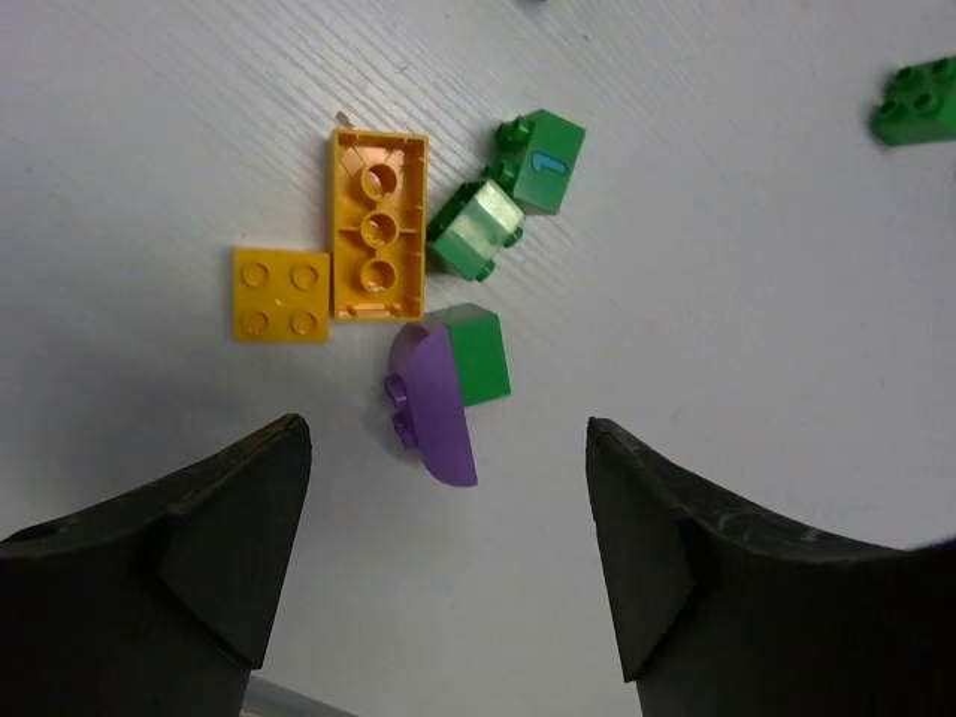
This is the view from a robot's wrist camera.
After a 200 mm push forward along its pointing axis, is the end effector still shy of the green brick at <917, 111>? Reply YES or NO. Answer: NO
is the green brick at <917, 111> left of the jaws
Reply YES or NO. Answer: NO
